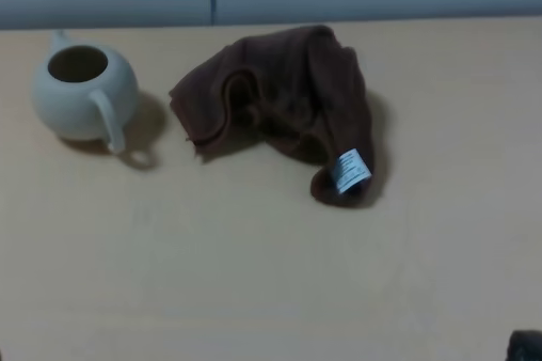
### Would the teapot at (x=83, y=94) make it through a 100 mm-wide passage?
Yes.

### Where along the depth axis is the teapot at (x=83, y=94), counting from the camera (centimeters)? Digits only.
50.9

